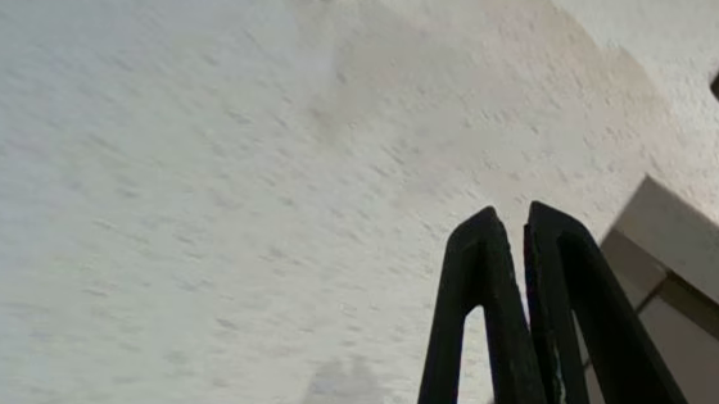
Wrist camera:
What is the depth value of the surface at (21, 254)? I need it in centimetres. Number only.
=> 29.7
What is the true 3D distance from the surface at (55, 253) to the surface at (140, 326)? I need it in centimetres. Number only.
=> 4.1
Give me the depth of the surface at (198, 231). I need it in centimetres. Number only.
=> 32.2
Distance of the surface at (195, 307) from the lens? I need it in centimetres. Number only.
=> 29.9
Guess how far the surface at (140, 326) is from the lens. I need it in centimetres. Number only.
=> 28.8
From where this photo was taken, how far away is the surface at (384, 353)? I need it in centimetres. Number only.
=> 30.3
